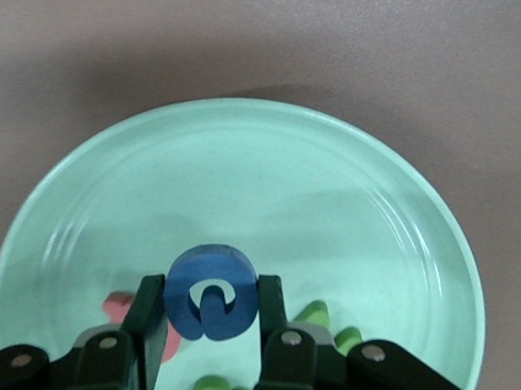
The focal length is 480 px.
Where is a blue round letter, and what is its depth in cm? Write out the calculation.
Pixel: (210, 293)
Edge pixels: (212, 244), (212, 340)
Size in the image = 340 - 244 = 96 px
Actual size: about 3.1 cm
Depth = focal length * actual size / size in the image = 480 * 3.1 / 96 = 15.5 cm
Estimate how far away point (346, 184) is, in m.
0.195
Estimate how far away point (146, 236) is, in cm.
20.5
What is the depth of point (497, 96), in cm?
19.4
